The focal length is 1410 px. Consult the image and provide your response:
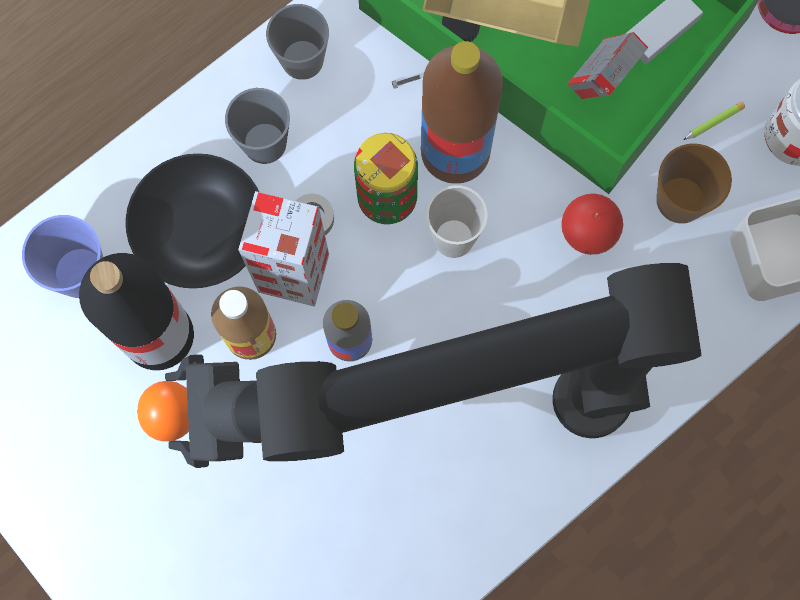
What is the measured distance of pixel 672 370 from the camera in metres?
1.712

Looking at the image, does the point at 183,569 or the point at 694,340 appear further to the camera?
the point at 183,569

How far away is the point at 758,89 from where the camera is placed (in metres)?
1.789

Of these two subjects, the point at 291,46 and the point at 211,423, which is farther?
the point at 291,46

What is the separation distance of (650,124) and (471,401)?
39.2 cm

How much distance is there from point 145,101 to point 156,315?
3.510ft

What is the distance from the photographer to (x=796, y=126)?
5.452 ft

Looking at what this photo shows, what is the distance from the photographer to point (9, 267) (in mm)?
1744

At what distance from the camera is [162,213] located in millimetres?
1752

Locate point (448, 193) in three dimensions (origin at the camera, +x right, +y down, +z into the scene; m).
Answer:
(0.057, -0.126, 1.665)

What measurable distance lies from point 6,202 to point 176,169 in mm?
792

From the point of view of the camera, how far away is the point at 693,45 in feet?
5.904

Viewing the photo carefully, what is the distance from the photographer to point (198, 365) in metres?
1.363

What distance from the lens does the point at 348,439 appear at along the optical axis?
1.696 m

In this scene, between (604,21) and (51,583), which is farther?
(604,21)

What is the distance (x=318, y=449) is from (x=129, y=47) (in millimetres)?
1255

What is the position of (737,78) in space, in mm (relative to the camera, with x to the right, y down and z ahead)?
(429, -282, 1793)
